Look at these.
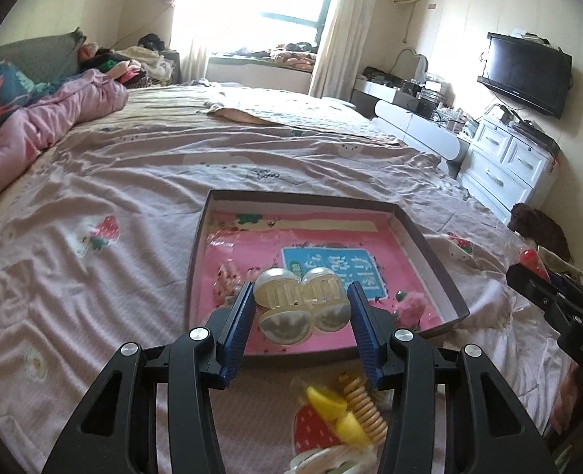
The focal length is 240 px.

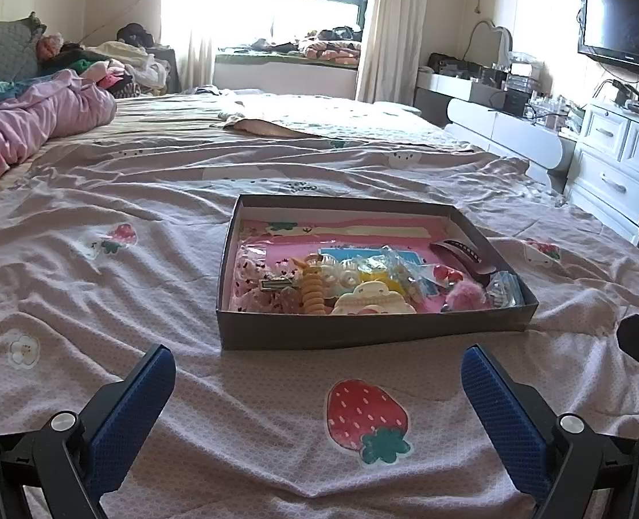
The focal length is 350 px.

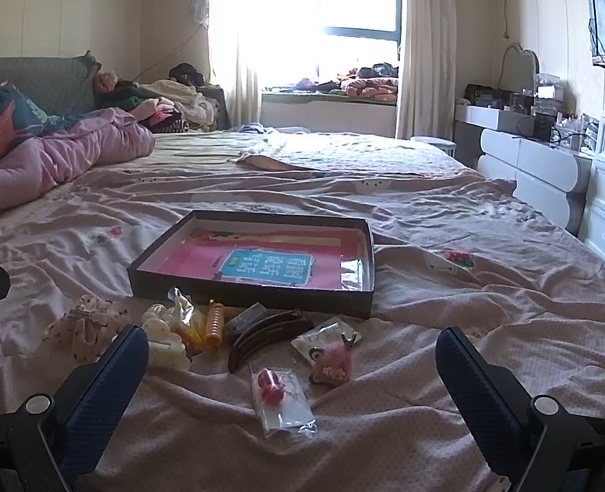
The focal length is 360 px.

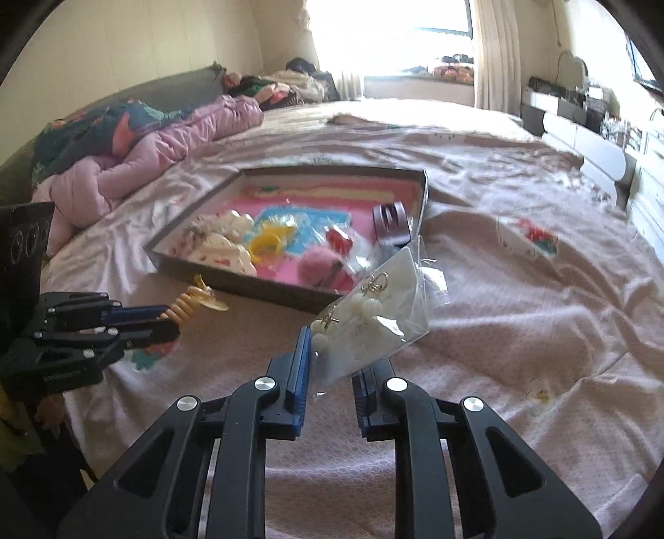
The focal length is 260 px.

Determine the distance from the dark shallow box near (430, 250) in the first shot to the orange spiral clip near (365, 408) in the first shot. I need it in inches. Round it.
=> 9 inches
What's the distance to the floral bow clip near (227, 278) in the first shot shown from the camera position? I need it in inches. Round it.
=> 9 inches
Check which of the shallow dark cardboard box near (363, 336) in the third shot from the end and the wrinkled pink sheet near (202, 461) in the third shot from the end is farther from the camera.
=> The shallow dark cardboard box
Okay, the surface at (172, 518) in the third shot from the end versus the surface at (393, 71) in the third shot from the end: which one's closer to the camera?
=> The surface at (172, 518) in the third shot from the end
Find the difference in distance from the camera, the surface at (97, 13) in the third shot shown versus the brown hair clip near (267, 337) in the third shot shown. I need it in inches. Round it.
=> 67 inches
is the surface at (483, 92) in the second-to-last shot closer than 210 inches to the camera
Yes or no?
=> Yes
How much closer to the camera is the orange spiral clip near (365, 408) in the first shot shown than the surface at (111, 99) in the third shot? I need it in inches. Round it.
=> 75 inches
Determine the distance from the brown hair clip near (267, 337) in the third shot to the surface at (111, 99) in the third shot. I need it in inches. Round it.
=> 95 inches
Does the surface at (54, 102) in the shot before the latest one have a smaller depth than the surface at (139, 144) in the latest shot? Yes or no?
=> No
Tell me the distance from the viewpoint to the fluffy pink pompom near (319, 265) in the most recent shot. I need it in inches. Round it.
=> 8 inches
